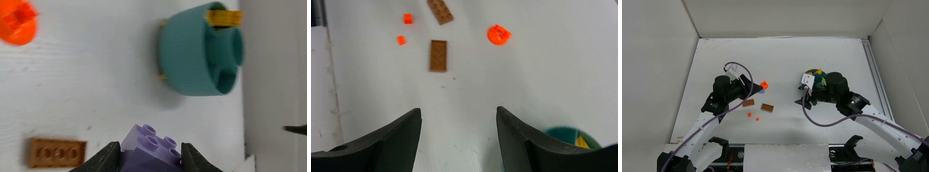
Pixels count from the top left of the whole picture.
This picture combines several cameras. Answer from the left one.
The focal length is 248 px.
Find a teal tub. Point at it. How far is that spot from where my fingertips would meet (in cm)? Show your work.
Where the fingertips would meet: pixel (149, 147), depth ≈ 14.9 cm
Teal tub: pixel (198, 50), depth ≈ 35.0 cm
Forward = object depth - fingertip depth = 35.0 - 14.9 = 20.1 cm
Right of the fingertips ≈ 6.2 cm
Down from the fingertips ≈ -11.6 cm
Distance = sqrt(forward^2 + right^2 + down^2) = sqrt(20.1^2 + 6.2^2 + (-11.6)^2) = 24.0 cm
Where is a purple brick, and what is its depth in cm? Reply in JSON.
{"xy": [151, 166], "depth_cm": 13.6}
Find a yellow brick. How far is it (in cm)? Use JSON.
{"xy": [224, 17], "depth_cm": 39.5}
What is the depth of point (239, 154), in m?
0.741
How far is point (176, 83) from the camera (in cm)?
40.4
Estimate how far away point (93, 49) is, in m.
0.312
